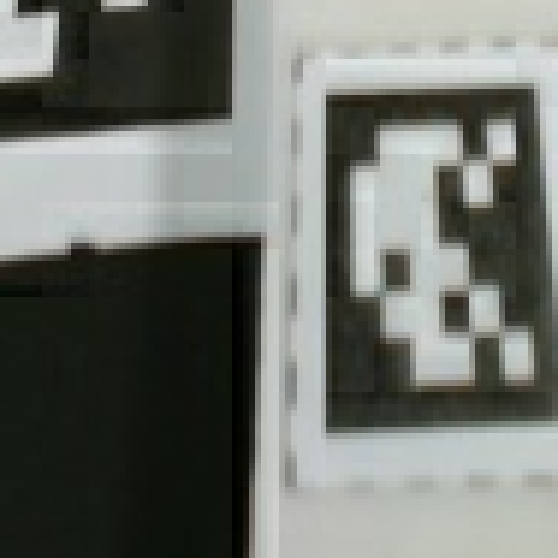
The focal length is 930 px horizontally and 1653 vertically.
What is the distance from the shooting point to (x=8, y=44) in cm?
13.4

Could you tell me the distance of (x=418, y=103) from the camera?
74 millimetres

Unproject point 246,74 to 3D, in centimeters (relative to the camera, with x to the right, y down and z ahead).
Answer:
(-0.4, -1.6, 12.8)

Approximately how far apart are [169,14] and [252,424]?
39 mm

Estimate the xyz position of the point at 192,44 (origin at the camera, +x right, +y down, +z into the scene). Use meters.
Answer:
(-0.012, -0.018, 0.131)

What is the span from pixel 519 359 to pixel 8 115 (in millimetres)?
83

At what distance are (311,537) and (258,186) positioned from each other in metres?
0.061

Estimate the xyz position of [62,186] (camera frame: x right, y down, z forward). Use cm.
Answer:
(-2.8, -0.7, 12.6)

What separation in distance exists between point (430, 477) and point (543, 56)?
2.3 centimetres

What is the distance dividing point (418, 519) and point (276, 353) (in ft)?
0.042

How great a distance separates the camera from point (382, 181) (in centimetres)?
7.2

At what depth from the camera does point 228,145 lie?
0.409ft

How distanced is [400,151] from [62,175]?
0.215ft

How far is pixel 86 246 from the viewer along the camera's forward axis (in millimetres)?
123

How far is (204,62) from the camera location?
130 millimetres

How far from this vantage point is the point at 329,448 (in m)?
0.066

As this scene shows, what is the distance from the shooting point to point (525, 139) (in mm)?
71

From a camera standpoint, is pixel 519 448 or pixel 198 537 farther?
pixel 198 537

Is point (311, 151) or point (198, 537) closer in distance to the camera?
point (311, 151)

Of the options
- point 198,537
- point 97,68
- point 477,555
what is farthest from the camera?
point 97,68

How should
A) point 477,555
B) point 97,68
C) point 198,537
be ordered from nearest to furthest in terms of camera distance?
point 477,555 → point 198,537 → point 97,68

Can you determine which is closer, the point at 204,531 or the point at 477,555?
the point at 477,555

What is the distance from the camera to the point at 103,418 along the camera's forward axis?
4.53 inches
